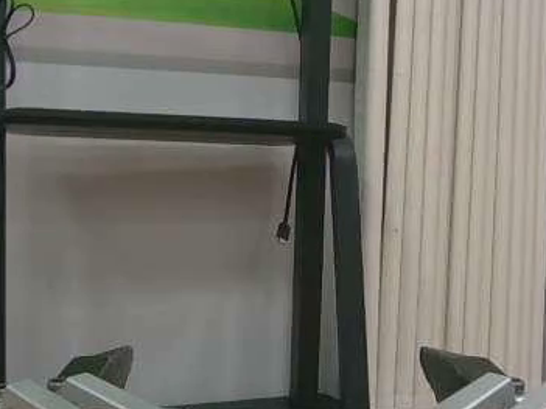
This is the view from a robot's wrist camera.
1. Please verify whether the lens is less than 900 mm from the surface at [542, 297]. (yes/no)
no
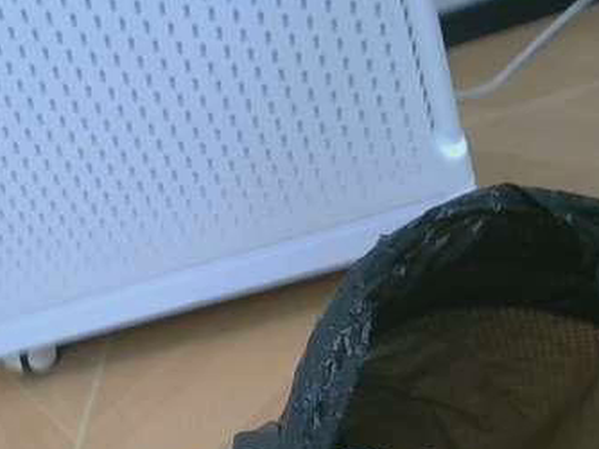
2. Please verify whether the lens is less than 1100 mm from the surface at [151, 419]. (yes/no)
yes
